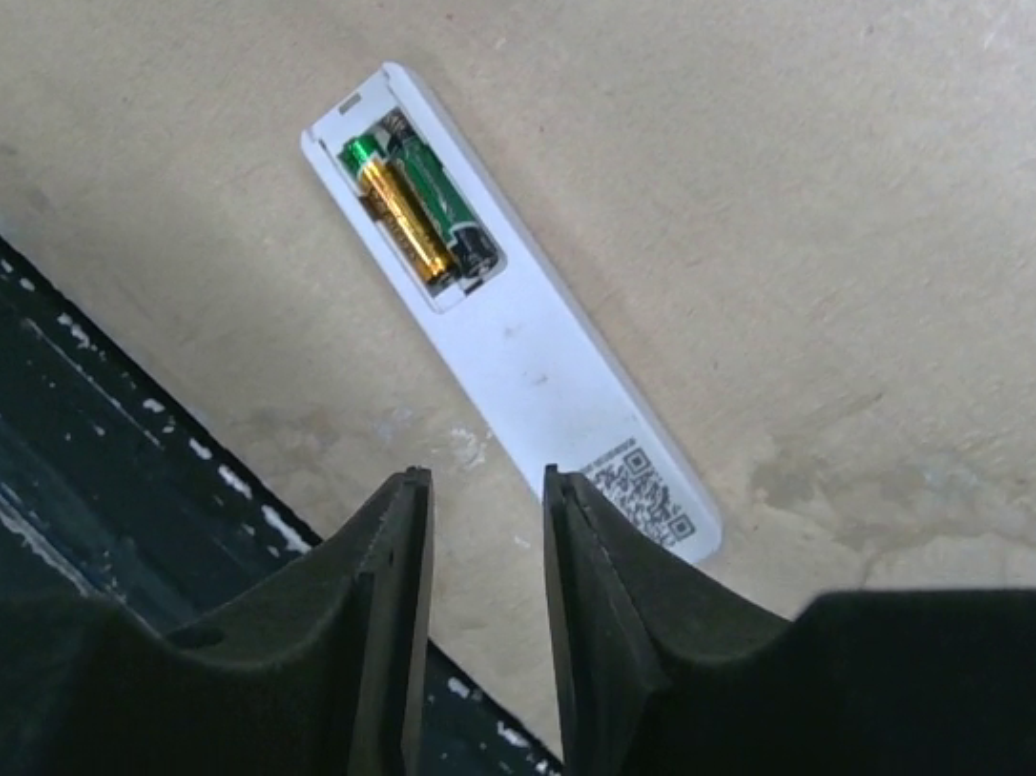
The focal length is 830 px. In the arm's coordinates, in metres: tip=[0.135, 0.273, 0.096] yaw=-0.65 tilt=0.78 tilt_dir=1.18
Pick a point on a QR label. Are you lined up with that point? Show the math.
QR label: pixel (622, 471)
Where the gripper would land if lowered straight down: (551, 417)
Offset right in the picture ≈ 0.018 m
Offset up in the picture ≈ -0.012 m
Picture right, in the arm's axes = (cos(yaw), sin(yaw)) = (cos(-0.65), sin(-0.65)) = (0.796, -0.605)
Picture up, in the arm's axes = (-sin(yaw), cos(yaw)) = (0.605, 0.796)
Move = offset right · picture right + offset up · picture up = 0.018 · (0.796, -0.605) + (-0.012) · (0.605, 0.796) = (0.007, -0.020) m
Goal = tip + move = (0.135, 0.273) + (0.007, -0.020) = (0.142, 0.253) m
Length of the move = √(0.007² + (-0.020)²) = 0.021 m
Lined up (within 0.02 m)? 0.021 ≥ 0.02, so no
